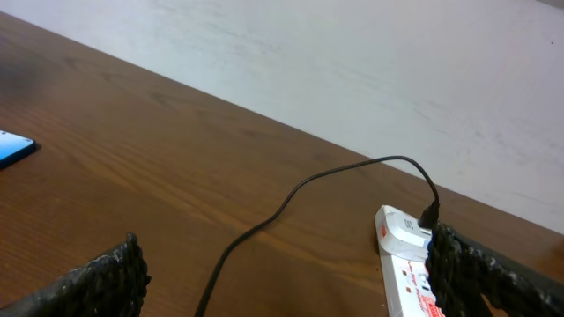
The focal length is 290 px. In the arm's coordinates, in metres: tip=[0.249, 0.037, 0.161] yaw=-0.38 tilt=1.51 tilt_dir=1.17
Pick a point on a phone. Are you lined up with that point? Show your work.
Phone: at (18, 146)
Going straight down, the gripper lands: below the picture
Gap right in the picture ≈ -0.259 m
Gap up in the picture ≈ 0.215 m
Picture right, in the arm's axes = (cos(yaw), sin(yaw)) = (cos(-0.38), sin(-0.38)) = (0.929, -0.371)
Picture up, in the arm's axes = (-sin(yaw), cos(yaw)) = (0.371, 0.929)
Move = gap right * picture right + gap up * picture up = -0.259 * (0.929, -0.371) + 0.215 * (0.371, 0.929) = (-0.161, 0.296) m
New position = tip + move = (0.249, 0.037) + (-0.161, 0.296) = (0.088, 0.333) m
Length of the move = sqrt((-0.161)^2 + 0.296^2) = 0.337 m
Lined up (within 0.02 m)? 0.337 >= 0.02, so no
